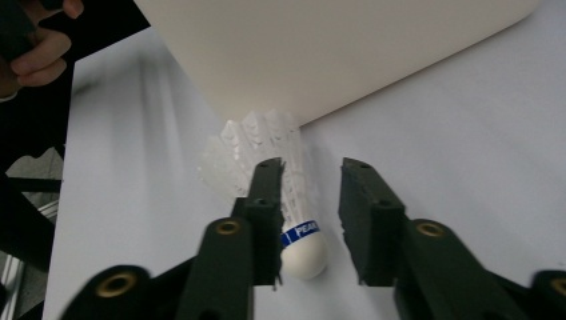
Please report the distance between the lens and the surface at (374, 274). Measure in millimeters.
That's 78 mm.
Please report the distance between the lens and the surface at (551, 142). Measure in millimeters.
That's 153 mm.
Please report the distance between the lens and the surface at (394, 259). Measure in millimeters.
That's 76 mm.
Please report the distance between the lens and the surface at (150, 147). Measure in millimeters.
That's 246 mm.
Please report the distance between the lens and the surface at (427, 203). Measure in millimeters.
That's 154 mm.
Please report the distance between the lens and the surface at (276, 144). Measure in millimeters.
That's 171 mm.
